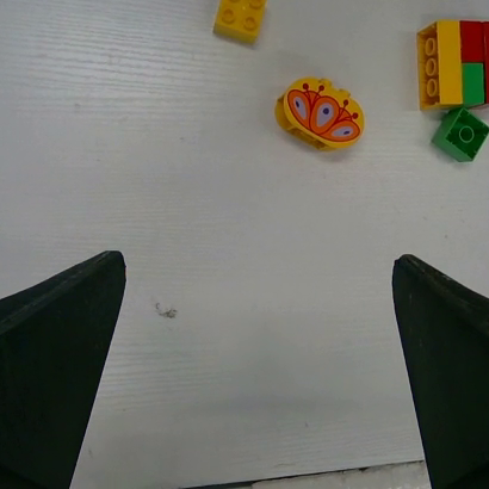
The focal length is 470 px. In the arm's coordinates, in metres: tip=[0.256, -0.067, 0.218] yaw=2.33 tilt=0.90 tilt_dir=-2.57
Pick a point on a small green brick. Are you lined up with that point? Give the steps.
Small green brick: pixel (474, 84)
Going straight down, the gripper lands at: (201, 231)
Gap right in the image ≈ 0.202 m
Gap up in the image ≈ 0.113 m
Image right, in the arm's axes = (cos(yaw), sin(yaw)) = (cos(2.33), sin(2.33)) = (-0.688, 0.725)
Image up, in the arm's axes = (-sin(yaw), cos(yaw)) = (-0.725, -0.688)
Move = gap right × image right + gap up × image up = 0.202 × (-0.688, 0.725) + 0.113 × (-0.725, -0.688) = (-0.221, 0.069) m
New position = tip + move = (0.256, -0.067) + (-0.221, 0.069) = (0.035, 0.002) m
Length of the move = √((-0.221)² + 0.069²) = 0.232 m
Lined up (within 0.02 m)? 0.232 ≥ 0.02, so no
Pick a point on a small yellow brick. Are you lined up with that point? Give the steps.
Small yellow brick: pixel (243, 5)
Going straight down, the gripper lands at: (201, 231)
Gap right in the image ≈ 0.026 m
Gap up in the image ≈ 0.160 m
Image right, in the arm's axes = (cos(yaw), sin(yaw)) = (cos(2.33), sin(2.33)) = (-0.688, 0.725)
Image up, in the arm's axes = (-sin(yaw), cos(yaw)) = (-0.725, -0.688)
Move = gap right × image right + gap up × image up = 0.026 × (-0.688, 0.725) + 0.160 × (-0.725, -0.688) = (-0.134, -0.091) m
New position = tip + move = (0.256, -0.067) + (-0.134, -0.091) = (0.122, -0.158) m
Length of the move = √((-0.134)² + (-0.091)²) = 0.162 m
Lined up (within 0.02 m)? 0.162 ≥ 0.02, so no
